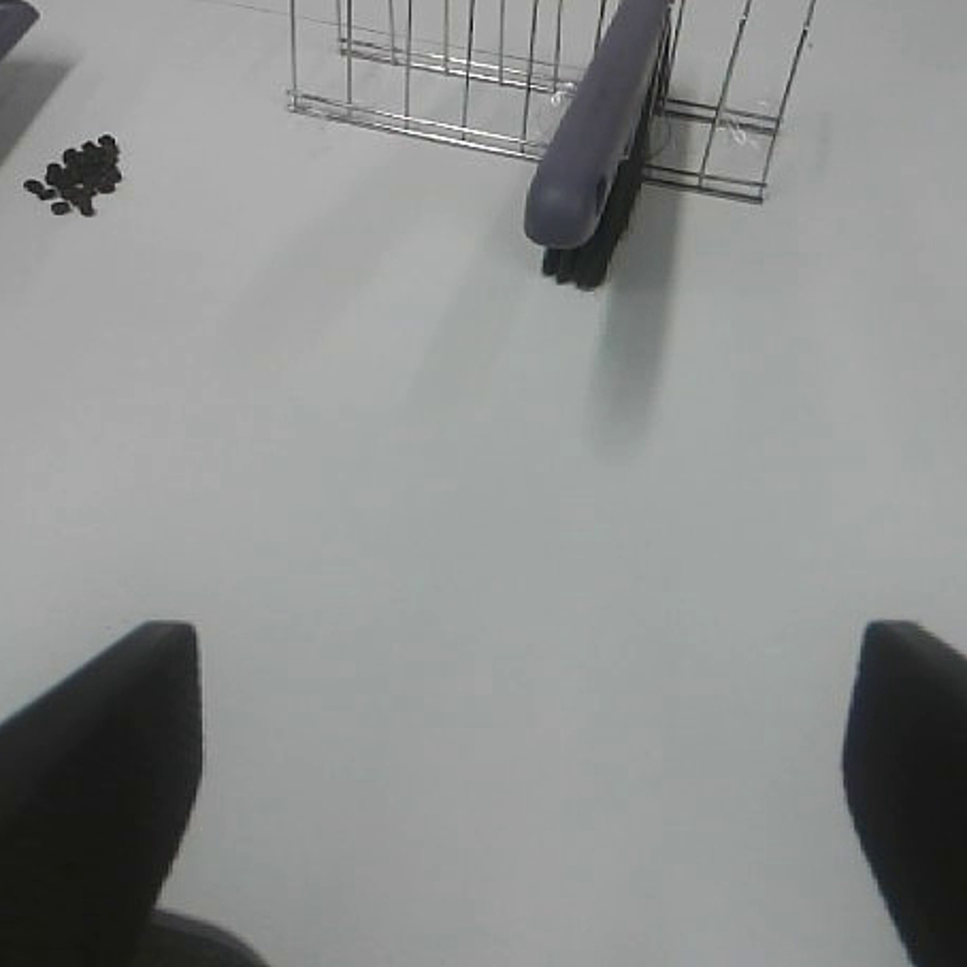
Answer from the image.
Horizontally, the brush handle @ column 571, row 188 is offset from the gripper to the right.
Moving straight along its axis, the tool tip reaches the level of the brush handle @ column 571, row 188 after 29.7 centimeters.
